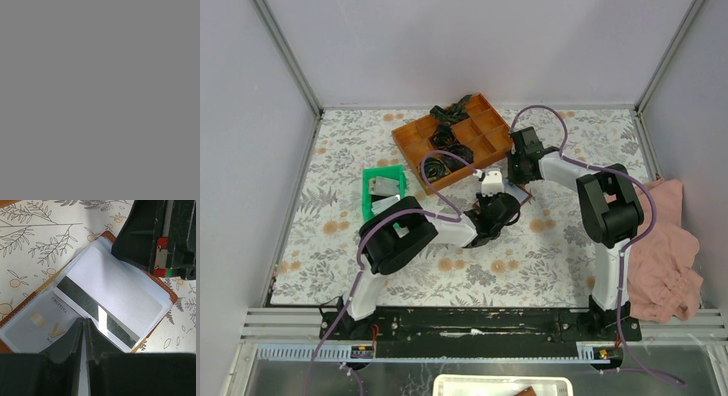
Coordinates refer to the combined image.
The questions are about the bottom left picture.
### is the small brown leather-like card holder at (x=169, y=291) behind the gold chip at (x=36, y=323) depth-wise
Yes.

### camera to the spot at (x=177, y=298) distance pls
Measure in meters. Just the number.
0.195

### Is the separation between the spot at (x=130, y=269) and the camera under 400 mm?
Yes.

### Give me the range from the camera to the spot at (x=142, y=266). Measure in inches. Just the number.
4.8

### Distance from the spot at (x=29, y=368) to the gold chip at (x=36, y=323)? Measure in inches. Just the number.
4.7

